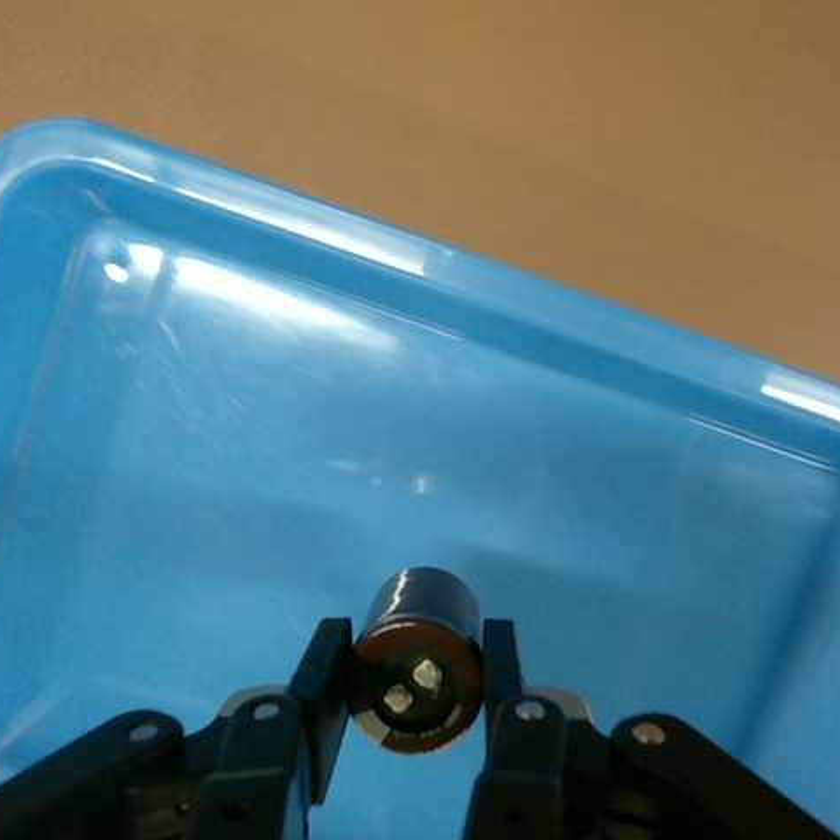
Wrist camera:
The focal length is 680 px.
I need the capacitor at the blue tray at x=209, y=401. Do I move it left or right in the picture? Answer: left
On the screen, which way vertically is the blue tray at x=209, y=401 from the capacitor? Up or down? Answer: up
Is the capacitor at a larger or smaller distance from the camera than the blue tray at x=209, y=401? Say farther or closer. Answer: closer
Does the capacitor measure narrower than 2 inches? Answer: yes
